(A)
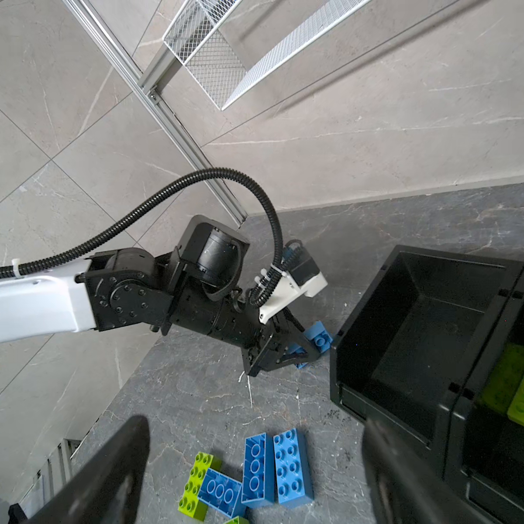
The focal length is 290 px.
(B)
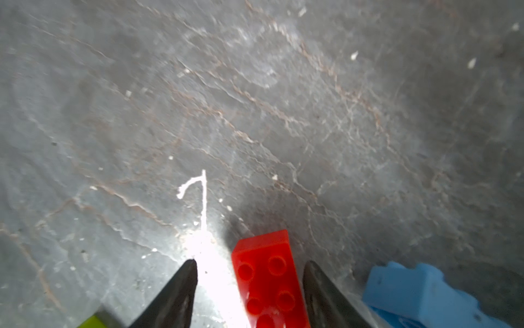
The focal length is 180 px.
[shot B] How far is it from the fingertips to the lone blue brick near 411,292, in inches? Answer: 2.8 in
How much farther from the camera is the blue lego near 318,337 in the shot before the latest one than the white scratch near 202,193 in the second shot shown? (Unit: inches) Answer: 11.4 in
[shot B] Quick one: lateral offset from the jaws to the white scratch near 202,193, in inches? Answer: left: 1.2 in
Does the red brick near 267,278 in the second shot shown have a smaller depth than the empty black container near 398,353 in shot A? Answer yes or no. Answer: yes
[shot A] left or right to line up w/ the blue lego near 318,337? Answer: right
